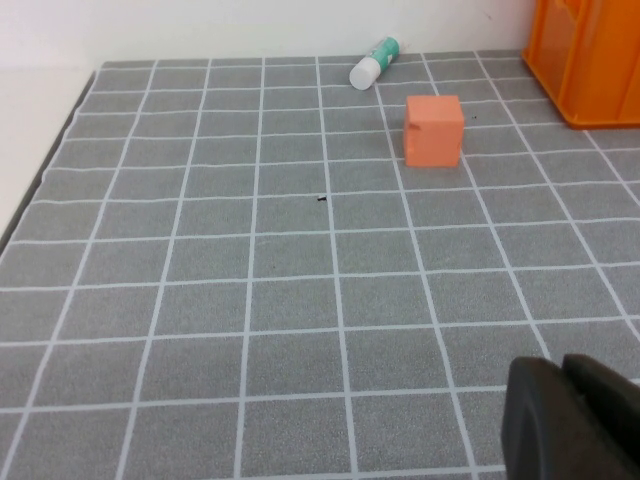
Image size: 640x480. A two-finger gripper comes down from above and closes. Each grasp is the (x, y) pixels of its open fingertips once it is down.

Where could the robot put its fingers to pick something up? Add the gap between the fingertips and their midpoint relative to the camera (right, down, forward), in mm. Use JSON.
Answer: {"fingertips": [[388, 142], [472, 145]], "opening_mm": 60, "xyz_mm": [82, -76, 440]}

